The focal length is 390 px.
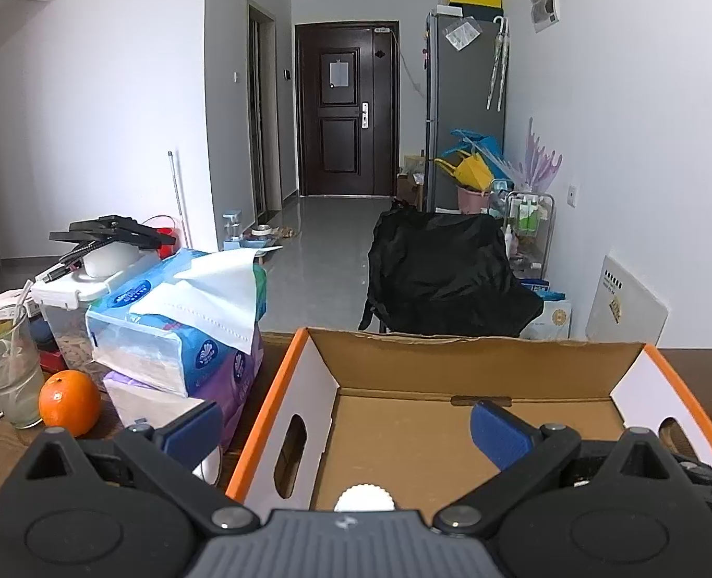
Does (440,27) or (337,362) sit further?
(440,27)

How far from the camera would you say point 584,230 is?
1400 millimetres

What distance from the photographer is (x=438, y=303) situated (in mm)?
1332

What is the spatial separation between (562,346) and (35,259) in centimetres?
410.2

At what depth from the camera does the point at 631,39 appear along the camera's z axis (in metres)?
0.86

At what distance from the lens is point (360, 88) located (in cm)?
405.8

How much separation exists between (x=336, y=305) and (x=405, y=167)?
271.3 cm

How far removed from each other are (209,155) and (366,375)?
96.48 inches

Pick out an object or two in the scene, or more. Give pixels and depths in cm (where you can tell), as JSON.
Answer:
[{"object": "white cap", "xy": [363, 499], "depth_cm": 22.6}, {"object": "open cardboard box", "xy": [455, 349], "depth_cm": 32.0}, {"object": "glass", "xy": [3, 368]}]

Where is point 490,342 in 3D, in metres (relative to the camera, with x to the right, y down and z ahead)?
(0.113, 0.044, 0.313)

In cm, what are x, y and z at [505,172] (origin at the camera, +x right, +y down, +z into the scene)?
(83.1, -65.6, 199.5)

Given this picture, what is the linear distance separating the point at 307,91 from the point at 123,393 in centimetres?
453.6

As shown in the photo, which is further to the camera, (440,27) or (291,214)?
(291,214)

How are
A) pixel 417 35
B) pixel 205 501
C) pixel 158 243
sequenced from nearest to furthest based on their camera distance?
pixel 205 501, pixel 158 243, pixel 417 35

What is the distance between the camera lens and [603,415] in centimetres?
30.7

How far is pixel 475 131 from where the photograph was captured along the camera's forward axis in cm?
256.2

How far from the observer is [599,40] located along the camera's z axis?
107.7 cm

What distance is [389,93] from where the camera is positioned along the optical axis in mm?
4057
